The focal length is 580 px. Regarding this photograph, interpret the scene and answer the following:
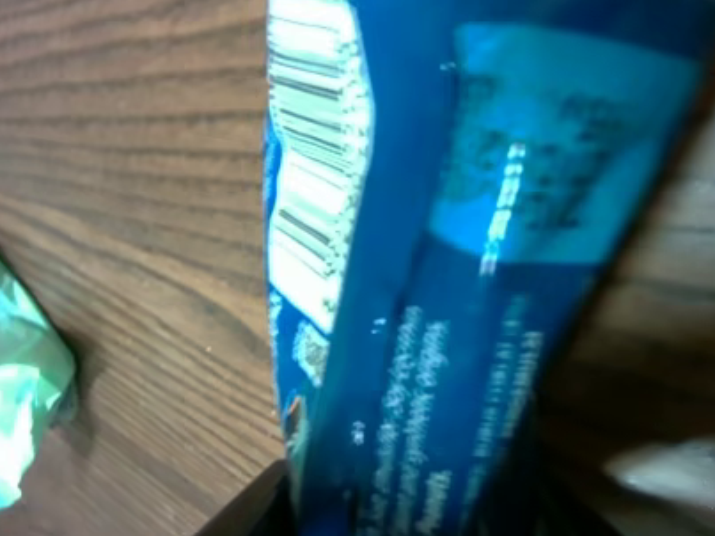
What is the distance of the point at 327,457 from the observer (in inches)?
2.95

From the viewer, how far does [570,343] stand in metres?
0.082

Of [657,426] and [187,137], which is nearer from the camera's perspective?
[657,426]

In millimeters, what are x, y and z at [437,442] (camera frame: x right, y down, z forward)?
(10, 22, 71)

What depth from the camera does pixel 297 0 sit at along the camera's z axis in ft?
0.213

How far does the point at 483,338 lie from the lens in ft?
0.220

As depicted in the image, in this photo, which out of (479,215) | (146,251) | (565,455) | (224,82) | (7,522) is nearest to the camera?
(479,215)

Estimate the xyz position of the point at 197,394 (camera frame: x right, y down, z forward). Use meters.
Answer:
(-0.041, 0.033, 0.154)

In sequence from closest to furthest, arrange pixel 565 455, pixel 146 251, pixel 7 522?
pixel 565 455
pixel 146 251
pixel 7 522

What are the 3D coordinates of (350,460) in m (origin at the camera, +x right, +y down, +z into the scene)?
(-0.001, 0.025, 0.074)

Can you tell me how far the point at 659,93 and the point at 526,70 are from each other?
16 millimetres

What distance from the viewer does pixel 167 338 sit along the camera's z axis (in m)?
0.155

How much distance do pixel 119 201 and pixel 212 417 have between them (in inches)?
2.36

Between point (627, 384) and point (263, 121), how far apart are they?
0.252 feet

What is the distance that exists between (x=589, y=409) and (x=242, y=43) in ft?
0.282

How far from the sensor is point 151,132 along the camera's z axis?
0.132 meters

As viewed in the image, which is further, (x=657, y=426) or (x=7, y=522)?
(x=7, y=522)

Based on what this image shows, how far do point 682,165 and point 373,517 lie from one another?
59 millimetres

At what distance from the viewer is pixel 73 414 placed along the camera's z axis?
0.706 feet

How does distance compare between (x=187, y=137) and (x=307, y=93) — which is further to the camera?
(x=187, y=137)

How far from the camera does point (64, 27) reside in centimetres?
14.2

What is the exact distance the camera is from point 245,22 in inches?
4.11

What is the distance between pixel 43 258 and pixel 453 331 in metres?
0.165
